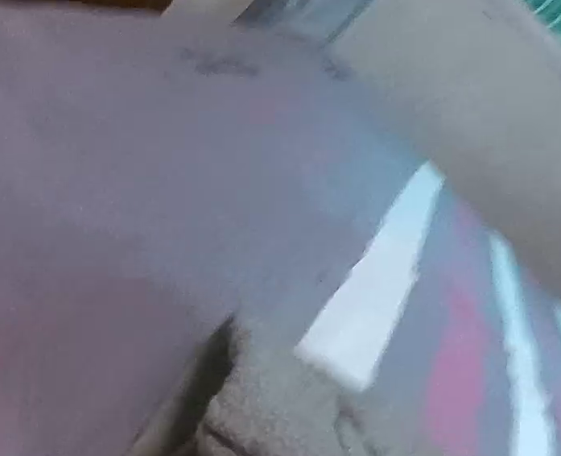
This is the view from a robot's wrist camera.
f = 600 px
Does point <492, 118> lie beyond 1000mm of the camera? yes
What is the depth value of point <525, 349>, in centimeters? 67.3cm
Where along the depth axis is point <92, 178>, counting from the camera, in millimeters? 292mm
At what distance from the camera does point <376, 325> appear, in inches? 16.0in
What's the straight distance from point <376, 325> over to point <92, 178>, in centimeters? 21.9cm
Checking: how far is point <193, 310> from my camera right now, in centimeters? 27.2cm
